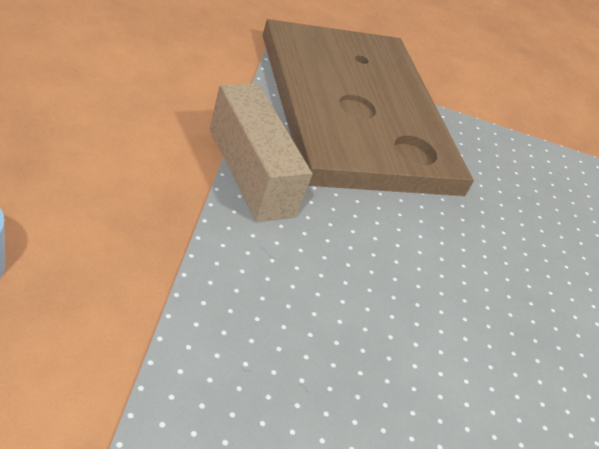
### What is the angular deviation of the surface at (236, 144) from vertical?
0 degrees

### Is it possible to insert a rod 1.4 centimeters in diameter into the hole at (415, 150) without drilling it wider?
yes

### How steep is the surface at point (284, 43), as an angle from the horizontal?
0 degrees

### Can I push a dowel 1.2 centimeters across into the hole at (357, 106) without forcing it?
yes

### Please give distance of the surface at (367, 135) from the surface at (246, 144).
9.7 centimeters

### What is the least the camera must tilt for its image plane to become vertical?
43 degrees

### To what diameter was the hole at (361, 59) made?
1.0 centimeters

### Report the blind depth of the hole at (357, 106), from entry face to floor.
0.4 centimeters

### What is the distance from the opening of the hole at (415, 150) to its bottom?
0.7 centimeters

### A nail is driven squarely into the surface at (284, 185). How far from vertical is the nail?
90 degrees

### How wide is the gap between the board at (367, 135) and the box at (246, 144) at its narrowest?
1.7 centimeters

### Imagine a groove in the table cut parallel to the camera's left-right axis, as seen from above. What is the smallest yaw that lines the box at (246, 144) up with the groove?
66 degrees

